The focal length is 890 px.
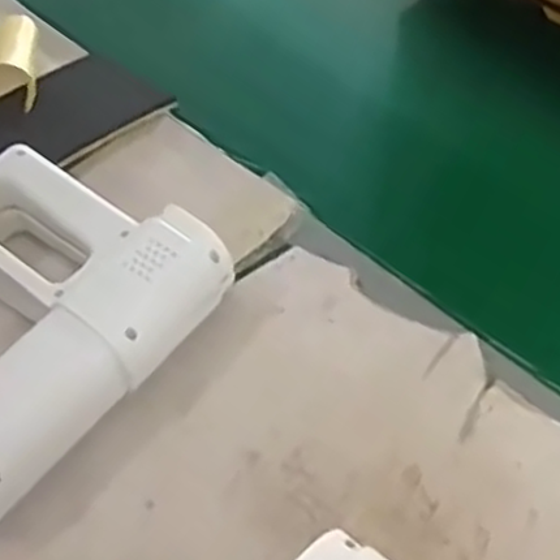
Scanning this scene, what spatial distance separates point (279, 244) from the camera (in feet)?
2.098

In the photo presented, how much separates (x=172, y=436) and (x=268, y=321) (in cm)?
10.0

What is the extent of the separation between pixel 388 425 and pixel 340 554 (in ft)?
0.410

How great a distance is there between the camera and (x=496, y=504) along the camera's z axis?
50.6cm

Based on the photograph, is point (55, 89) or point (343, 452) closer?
point (343, 452)

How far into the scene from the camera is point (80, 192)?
0.672 metres

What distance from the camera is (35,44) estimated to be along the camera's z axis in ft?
2.506

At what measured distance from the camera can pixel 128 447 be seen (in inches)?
21.03

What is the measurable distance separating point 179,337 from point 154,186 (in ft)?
0.599

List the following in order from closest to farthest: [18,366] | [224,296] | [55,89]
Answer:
[18,366], [224,296], [55,89]

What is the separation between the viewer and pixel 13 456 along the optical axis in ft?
1.634

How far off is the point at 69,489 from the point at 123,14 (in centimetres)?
116.3

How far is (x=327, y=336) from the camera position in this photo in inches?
23.10

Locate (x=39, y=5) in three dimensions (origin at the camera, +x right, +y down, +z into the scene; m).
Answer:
(-0.377, -0.432, 1.409)

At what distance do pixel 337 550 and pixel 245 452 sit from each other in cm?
11.6

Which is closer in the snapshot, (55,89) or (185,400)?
(185,400)

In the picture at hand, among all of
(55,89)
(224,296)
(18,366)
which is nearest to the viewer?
(18,366)

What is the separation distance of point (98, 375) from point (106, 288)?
54 mm

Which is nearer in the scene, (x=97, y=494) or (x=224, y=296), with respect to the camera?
(x=97, y=494)

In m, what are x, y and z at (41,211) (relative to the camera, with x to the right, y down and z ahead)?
(-0.172, -0.050, 0.656)

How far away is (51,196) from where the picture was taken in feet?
2.148

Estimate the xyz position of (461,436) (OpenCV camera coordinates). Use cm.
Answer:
(10.9, 9.4, 53.3)

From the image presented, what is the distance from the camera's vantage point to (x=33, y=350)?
51.9cm
